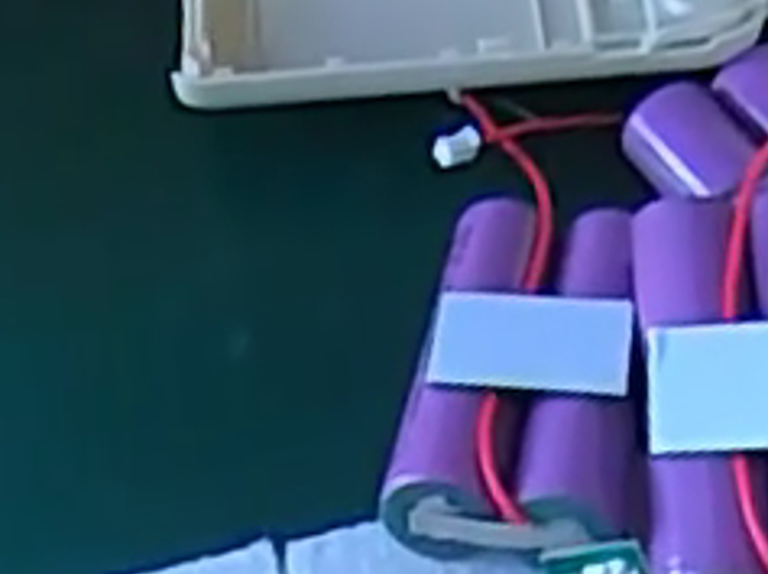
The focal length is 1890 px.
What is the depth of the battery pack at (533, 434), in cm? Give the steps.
Opposite edges: (510, 197), (510, 551)
True size ≈ 5.6 cm
Apparent size = 551 - 197 = 354 px
Distance = focal length · true size / apparent size = 1890 · 5.6 / 354 = 29.9 cm
